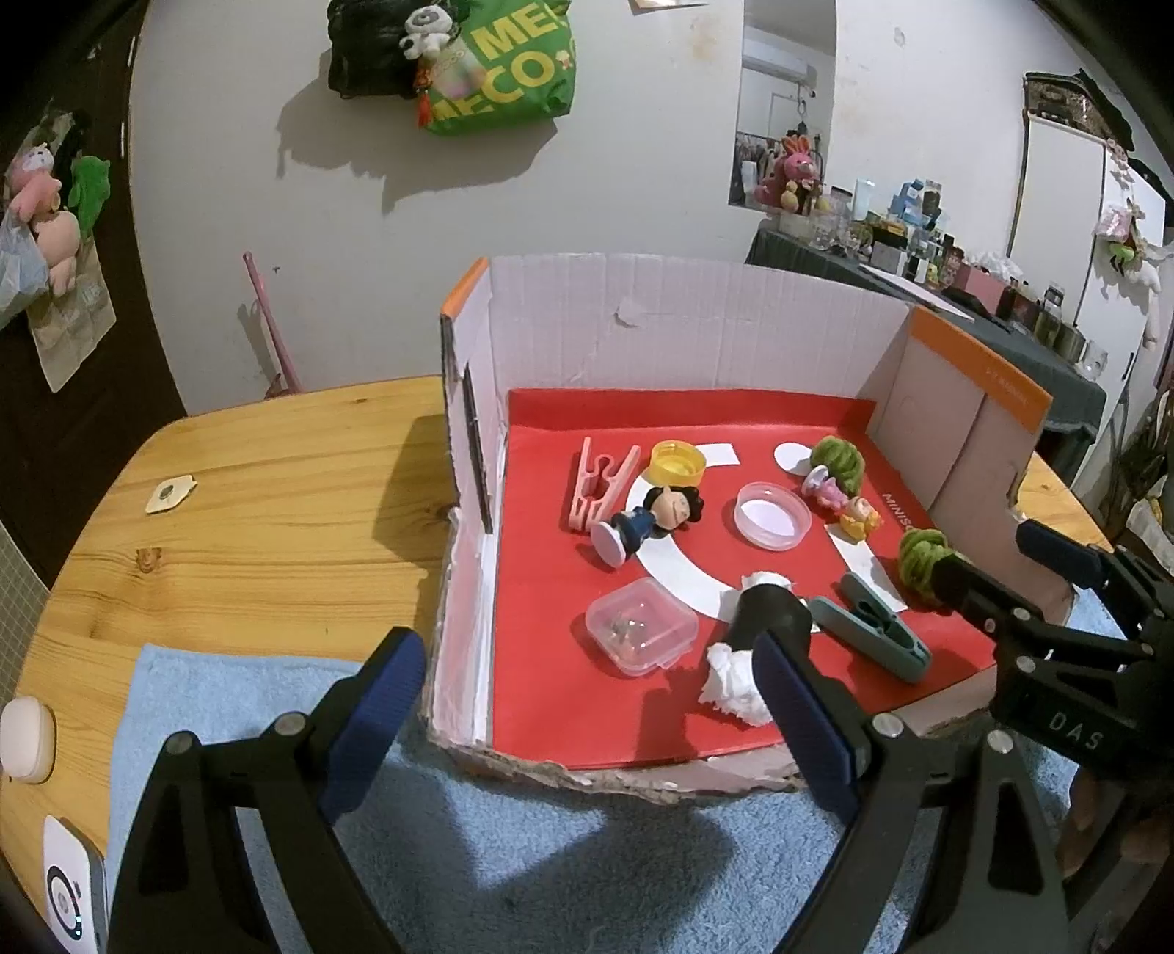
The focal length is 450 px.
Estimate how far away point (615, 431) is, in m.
0.249
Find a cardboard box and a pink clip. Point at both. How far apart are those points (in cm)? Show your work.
Cardboard box: at (955, 419), depth ≈ 18.8 cm
Pink clip: at (588, 508), depth ≈ 20.2 cm
Gap in the image plane ≈ 21.3 cm
Depth gap = 20.2 - 18.8 = 1.4 cm
Total distance = √(gap in the image plane² + depth gap²) = √(21.3² + 1.4²) = 21.3 cm
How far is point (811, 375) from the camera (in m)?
0.246
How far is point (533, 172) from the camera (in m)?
0.772
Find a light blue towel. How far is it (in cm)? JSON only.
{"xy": [467, 866], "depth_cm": 9.7}
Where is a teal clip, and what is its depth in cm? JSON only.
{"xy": [874, 630], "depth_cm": 14.3}
